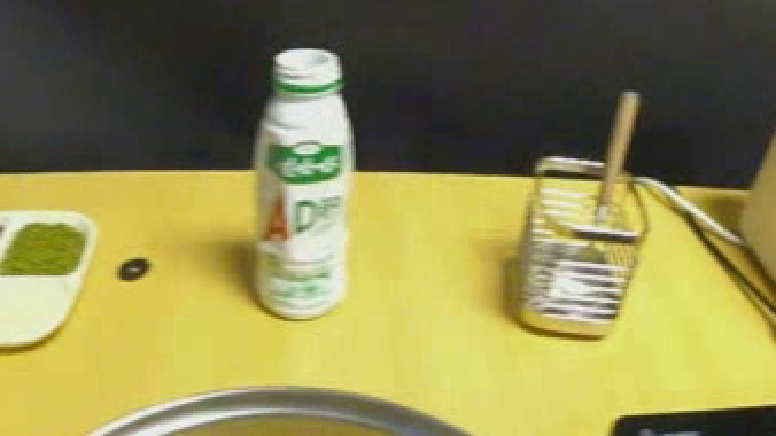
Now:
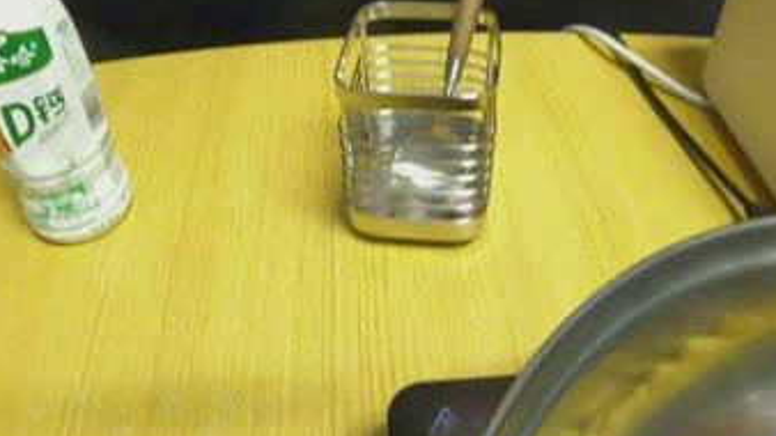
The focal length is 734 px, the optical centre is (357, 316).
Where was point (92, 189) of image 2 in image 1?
[332, 276]
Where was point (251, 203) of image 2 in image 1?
[436, 296]
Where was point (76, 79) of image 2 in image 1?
[345, 188]
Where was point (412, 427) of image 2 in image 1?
out of view
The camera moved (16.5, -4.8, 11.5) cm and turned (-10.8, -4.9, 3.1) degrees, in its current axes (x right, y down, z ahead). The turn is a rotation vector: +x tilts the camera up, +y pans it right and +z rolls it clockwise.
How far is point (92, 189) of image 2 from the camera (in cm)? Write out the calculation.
Same point in image 1: (332, 276)
Lens distortion: too large to triangulate
Depth ≈ 38.2 cm
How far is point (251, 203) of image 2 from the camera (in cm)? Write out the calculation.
Same point in image 1: (436, 296)
Lens distortion: too large to triangulate
Depth ≈ 41.7 cm
